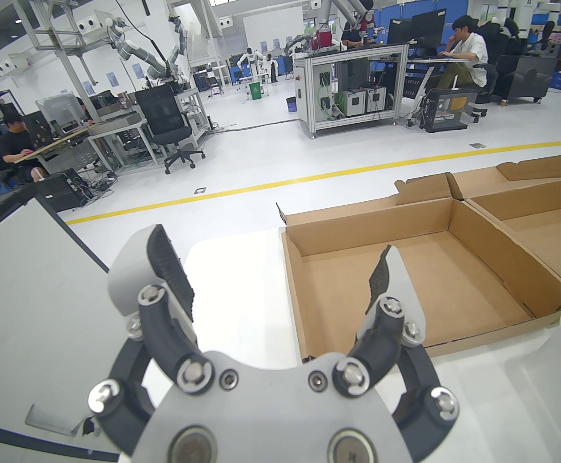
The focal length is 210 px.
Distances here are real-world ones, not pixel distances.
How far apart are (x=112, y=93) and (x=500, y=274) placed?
5.639 m

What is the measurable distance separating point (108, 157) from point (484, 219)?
4697mm

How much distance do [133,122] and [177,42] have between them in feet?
6.973

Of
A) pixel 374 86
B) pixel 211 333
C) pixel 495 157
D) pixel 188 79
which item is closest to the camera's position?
pixel 211 333

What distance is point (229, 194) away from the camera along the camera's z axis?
86.10 inches

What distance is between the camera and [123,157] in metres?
3.652

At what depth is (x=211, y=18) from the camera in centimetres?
481.3

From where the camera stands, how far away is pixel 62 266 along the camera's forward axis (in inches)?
16.35

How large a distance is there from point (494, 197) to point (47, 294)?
0.848m

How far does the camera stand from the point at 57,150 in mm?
2875

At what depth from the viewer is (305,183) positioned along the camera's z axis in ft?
6.827

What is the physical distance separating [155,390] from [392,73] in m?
3.857

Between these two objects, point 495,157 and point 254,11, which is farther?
point 254,11

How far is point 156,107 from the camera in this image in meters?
2.790

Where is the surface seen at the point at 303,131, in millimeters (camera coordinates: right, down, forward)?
(474, -1607, 3230)

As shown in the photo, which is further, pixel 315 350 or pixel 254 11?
pixel 254 11

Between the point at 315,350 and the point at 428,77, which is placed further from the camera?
the point at 428,77

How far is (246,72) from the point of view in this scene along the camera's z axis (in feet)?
19.142

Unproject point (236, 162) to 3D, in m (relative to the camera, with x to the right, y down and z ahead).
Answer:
(-0.490, -0.967, 2.798)

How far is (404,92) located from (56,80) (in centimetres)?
562.3

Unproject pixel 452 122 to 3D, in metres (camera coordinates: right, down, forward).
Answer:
(2.259, -1.419, 2.492)

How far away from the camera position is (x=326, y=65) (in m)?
2.542

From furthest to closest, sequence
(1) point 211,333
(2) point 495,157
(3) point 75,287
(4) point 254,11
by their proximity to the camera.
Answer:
(4) point 254,11, (2) point 495,157, (3) point 75,287, (1) point 211,333
